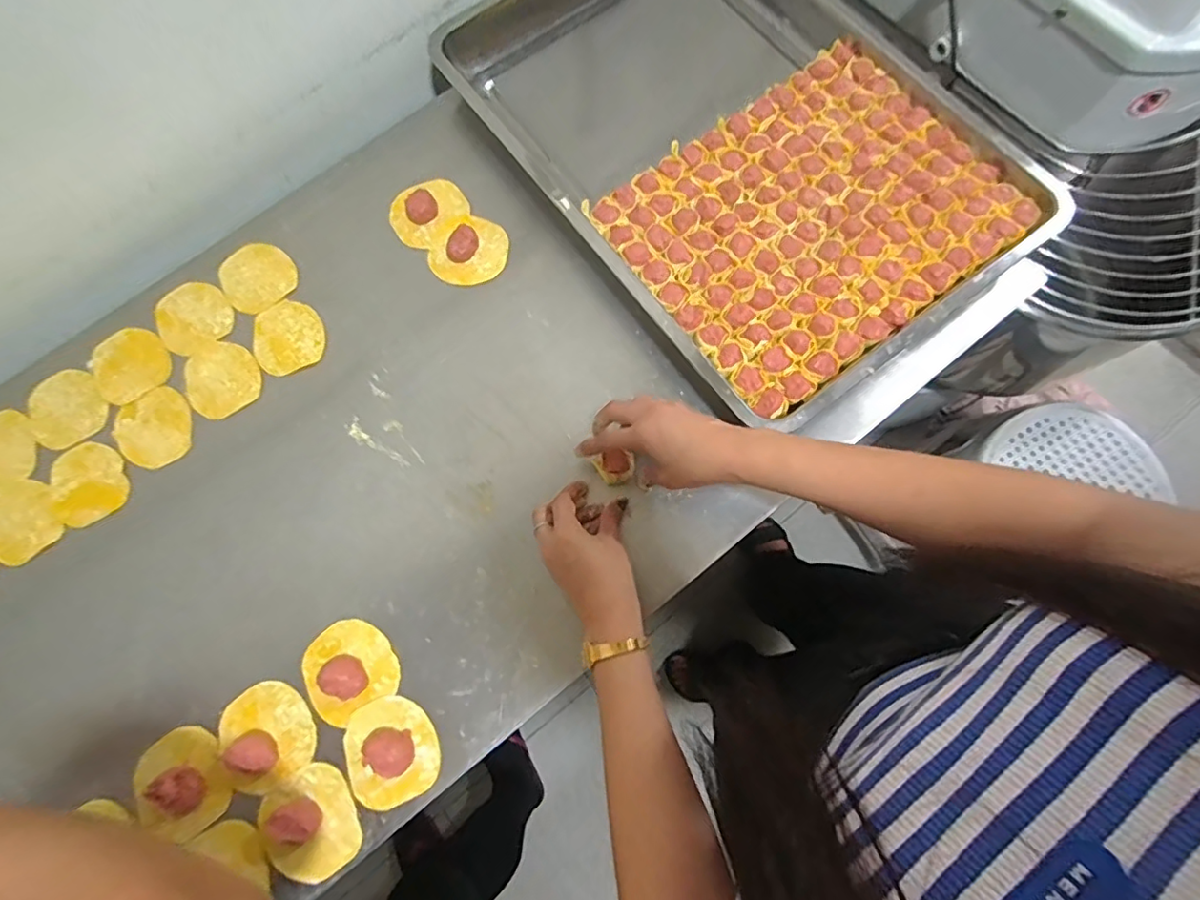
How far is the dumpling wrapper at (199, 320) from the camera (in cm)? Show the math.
Edges: (159, 336), (226, 298)
Real size ≈ 8.2 cm
Size in pixels = √((226 - 159)² + (336 - 298)²) = 77 px
Focal length ≈ 570 px
Distance = focal length · real size / size in pixels = 570 · 8.2 / 77 = 60.7 cm
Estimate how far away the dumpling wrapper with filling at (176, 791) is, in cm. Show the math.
Edges: (182, 726), (182, 843)
Real size ≈ 9.8 cm
Size in pixels = 843 - 726 = 117 px
Distance = focal length · real size / size in pixels = 570 · 9.8 / 117 = 47.7 cm
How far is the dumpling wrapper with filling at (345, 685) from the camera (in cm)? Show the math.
Edges: (309, 699), (391, 643)
Real size ≈ 8.8 cm
Size in pixels = √((391 - 309)² + (699 - 643)²) = 99 px
Distance = focal length · real size / size in pixels = 570 · 8.8 / 99 = 50.7 cm
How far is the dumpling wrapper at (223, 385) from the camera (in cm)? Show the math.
Edges: (184, 380), (263, 380)
Real size ≈ 8.1 cm
Size in pixels = 263 - 184 = 79 px
Distance = focal length · real size / size in pixels = 570 · 8.1 / 79 = 58.4 cm
